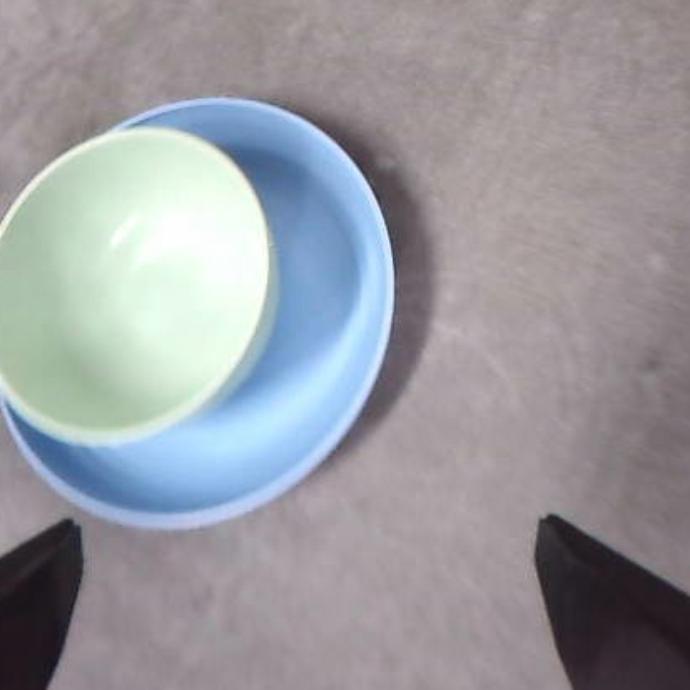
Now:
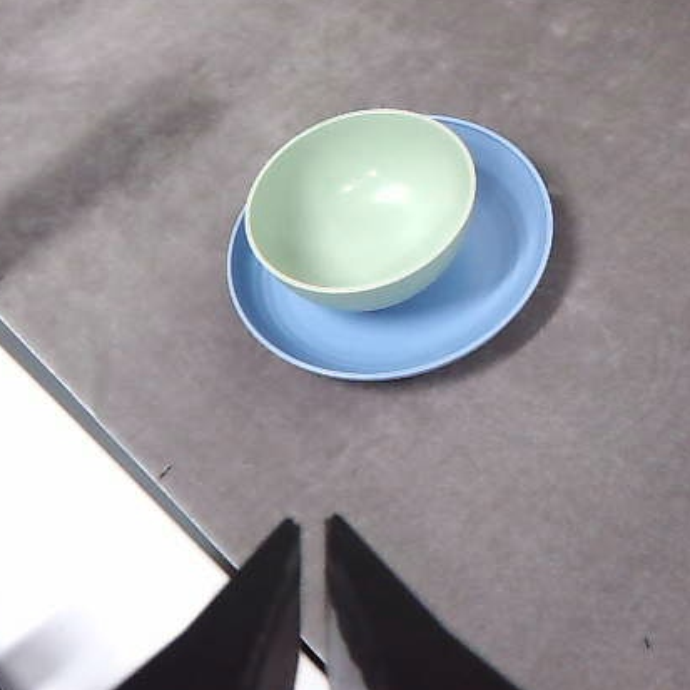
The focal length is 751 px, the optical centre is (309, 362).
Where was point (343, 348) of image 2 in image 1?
[176, 460]
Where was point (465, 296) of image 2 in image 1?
[308, 351]
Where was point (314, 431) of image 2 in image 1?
[173, 580]
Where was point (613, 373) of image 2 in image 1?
[515, 418]
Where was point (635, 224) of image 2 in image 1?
[498, 189]
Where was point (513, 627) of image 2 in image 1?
out of view
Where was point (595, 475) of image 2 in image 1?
[522, 569]
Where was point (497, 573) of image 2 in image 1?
out of view
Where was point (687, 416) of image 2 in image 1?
[618, 461]
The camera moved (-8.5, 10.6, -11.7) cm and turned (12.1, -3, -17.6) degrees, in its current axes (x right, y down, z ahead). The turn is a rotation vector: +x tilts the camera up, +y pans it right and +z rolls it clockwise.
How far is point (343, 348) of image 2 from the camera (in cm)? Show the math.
Match in image 1: (176, 460)
Lens distortion: small
With the camera's turn undone = (176, 460) rotated by (-12.1, 3, 17.6) degrees = (162, 583)
Disparity in y = 583 − 348 = 235 px
Pixels from centre = 583 − 362 = 221 px
Depth = (focal length × move down − pixels from centre × move ahead) ÷ disparity = (751 × 10.6 − 221 × (-11.7)) ÷ 235 = (7960.6 − (-2585.7)) ÷ 235 = 10546.3 ÷ 235 = 44.9 cm
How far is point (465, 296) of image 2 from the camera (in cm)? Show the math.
Match in image 1: (308, 351)
Lens distortion: small
With the camera's turn undone = (308, 351) rotated by (-12.1, 3, 17.6) degrees = (326, 515)
Disparity in y = 515 − 296 = 219 px
Pixels from centre = 515 − 362 = 153 px
Depth = (focal length × move down − pixels from centre × move ahead) ÷ disparity = (751 × 10.6 − 153 × (-11.7)) ÷ 219 = (7960.6 − (-1790.1)) ÷ 219 = 9750.7 ÷ 219 = 44.5 cm
